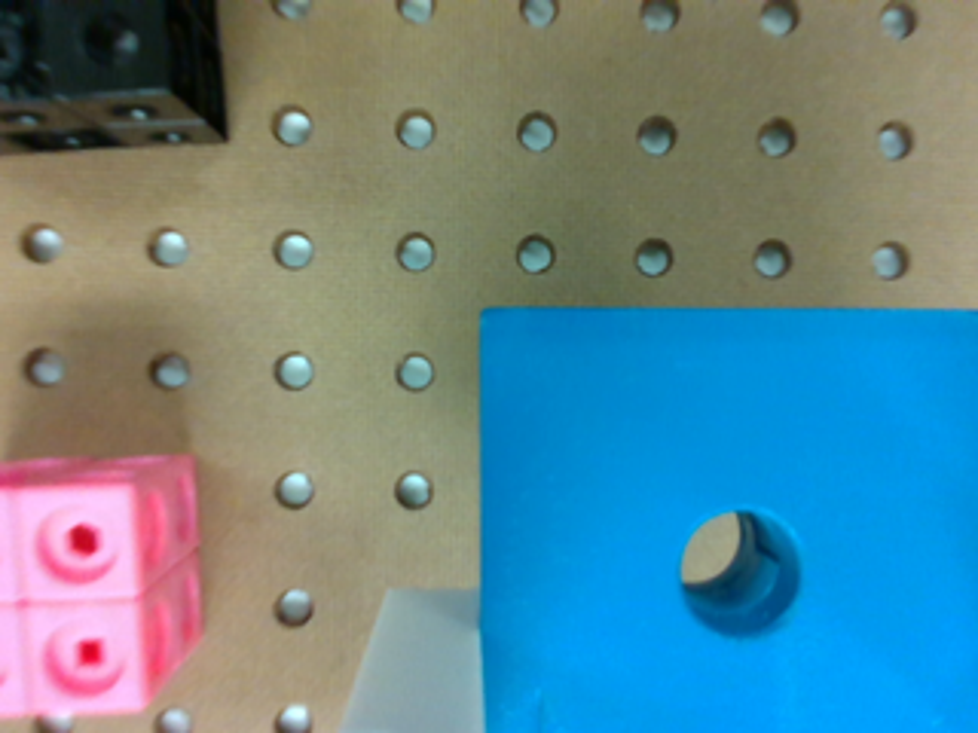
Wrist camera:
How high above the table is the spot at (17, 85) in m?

0.035 m.

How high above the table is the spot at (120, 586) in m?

0.036 m.

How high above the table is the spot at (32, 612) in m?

0.036 m.

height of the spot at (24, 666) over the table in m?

0.035 m.

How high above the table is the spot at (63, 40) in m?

0.038 m.

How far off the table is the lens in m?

0.192 m.

